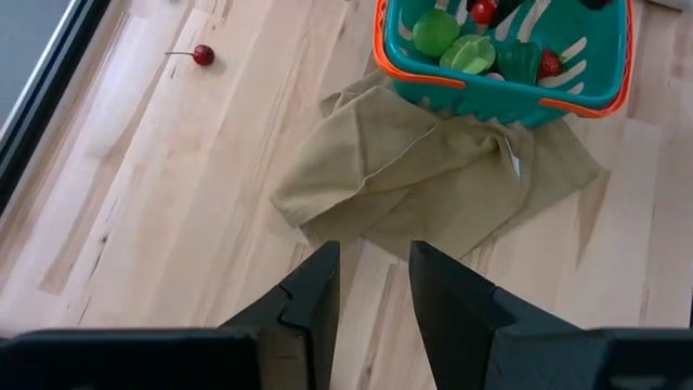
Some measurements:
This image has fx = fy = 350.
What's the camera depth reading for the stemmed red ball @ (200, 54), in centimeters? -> roughly 39.0 cm
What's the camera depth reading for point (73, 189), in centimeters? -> roughly 36.9 cm
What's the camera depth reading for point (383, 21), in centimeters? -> roughly 32.9 cm
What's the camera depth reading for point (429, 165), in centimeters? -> roughly 36.7 cm
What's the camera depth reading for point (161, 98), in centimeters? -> roughly 39.3 cm
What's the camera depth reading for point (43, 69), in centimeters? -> roughly 37.9 cm
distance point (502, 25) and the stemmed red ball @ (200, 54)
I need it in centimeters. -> roughly 35.1 cm
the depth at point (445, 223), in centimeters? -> roughly 37.2 cm
